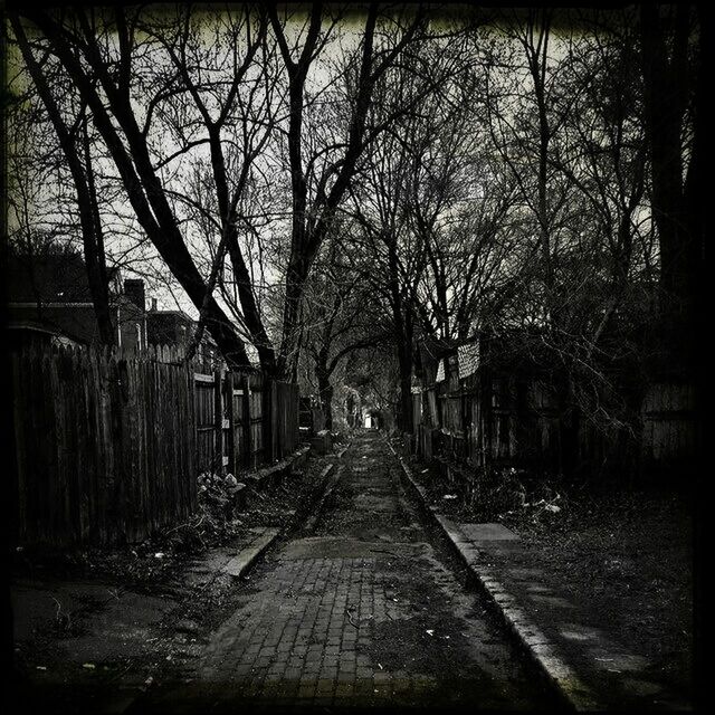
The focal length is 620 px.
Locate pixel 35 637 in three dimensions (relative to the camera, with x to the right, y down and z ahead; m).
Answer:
(-2.18, 1.89, 4.19)

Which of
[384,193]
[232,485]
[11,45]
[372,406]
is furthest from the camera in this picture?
[372,406]

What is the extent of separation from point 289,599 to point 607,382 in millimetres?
5238

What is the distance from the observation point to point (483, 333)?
10.5m

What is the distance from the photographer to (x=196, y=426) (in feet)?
27.4

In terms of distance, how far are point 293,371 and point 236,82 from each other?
12.0 m

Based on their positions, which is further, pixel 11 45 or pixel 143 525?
pixel 143 525

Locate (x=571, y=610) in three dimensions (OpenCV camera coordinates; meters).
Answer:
(1.72, 2.04, 4.98)

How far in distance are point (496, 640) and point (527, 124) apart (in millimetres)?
7855

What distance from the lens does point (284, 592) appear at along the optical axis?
19.9 ft

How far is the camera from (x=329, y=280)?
19.3 metres

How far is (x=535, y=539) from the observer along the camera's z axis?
767cm

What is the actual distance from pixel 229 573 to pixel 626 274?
647 centimetres

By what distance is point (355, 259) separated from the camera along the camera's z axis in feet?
66.0

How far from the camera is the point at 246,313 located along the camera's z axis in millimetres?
13633

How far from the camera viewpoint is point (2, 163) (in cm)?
232

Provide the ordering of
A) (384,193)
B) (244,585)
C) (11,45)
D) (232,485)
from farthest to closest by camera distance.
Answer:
(384,193) > (232,485) > (244,585) > (11,45)

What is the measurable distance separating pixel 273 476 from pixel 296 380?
28.7 ft

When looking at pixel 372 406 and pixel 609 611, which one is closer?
pixel 609 611

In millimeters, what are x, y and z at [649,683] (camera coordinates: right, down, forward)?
(1681, 1874, 3561)

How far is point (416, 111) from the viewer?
47.7 ft

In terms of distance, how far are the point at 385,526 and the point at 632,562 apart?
4.31 m

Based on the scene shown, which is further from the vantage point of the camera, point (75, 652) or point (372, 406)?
point (372, 406)
